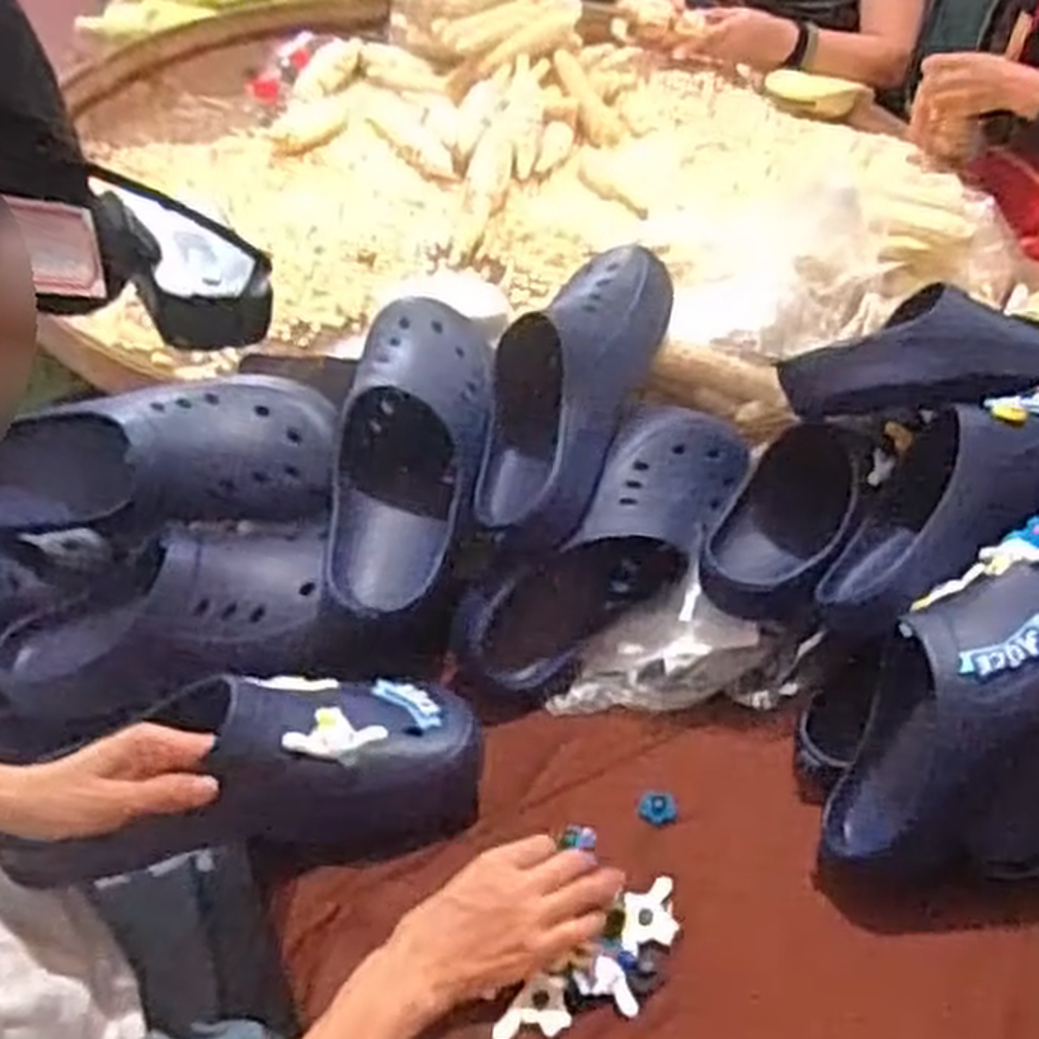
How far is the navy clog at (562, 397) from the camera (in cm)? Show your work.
Opposite edges: (636, 244), (499, 542)
Actual span ≈ 25.7 cm
Apparent span = sqrt((636 - 499)^2 + (542 - 244)^2) = 328 px
Focal length ≈ 1180 px
Depth = focal length * actual span / apparent span = 1180 * 25.7 / 328 = 92.5 cm
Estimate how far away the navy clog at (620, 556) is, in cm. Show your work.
Opposite edges: (728, 424), (475, 694)
Actual span ≈ 28.9 cm
Apparent span = sqrt((728 - 475)^2 + (694 - 424)^2) = 370 px
Depth = focal length * actual span / apparent span = 1180 * 28.9 / 370 = 92.2 cm
